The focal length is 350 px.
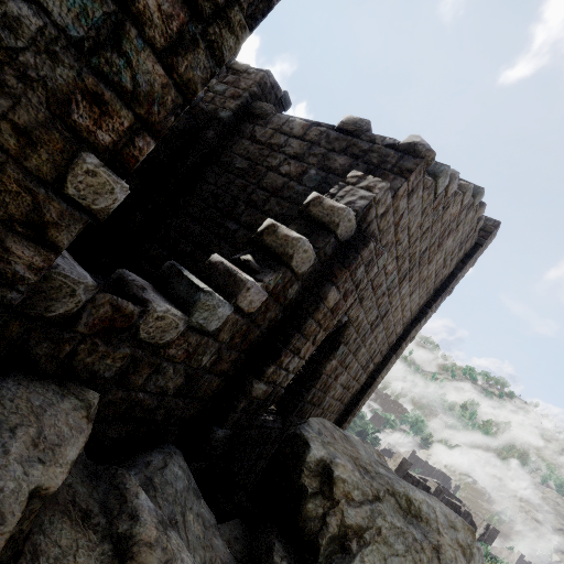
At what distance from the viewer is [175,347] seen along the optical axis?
4.13m

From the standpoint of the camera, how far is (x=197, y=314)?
4069mm

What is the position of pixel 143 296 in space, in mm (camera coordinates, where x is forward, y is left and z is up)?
(3597, 1442, -158)

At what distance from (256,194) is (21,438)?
6.39m

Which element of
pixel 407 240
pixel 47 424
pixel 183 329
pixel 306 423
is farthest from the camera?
pixel 407 240

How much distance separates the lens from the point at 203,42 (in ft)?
7.35

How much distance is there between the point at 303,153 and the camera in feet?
25.5

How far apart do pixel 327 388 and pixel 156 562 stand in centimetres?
851

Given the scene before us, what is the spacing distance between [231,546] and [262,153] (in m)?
7.46

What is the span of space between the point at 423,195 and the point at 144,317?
6527 mm

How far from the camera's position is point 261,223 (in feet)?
24.3

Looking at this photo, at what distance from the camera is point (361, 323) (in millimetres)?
9776

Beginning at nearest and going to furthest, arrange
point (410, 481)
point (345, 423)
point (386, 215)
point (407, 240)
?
point (386, 215)
point (407, 240)
point (345, 423)
point (410, 481)

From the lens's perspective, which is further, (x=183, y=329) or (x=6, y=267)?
(x=183, y=329)

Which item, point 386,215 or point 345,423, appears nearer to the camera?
point 386,215

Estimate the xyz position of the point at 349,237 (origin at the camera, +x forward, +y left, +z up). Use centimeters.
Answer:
(608, -114, 75)

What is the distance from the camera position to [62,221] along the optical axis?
2130mm

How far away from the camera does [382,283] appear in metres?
9.15

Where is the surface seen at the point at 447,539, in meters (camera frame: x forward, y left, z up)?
(7.13, -3.30, -5.13)

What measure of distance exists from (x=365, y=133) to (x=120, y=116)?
6.29 meters

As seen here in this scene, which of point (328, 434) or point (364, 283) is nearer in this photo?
point (328, 434)

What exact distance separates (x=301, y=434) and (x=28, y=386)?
4242mm

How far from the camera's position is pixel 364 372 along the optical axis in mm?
13177
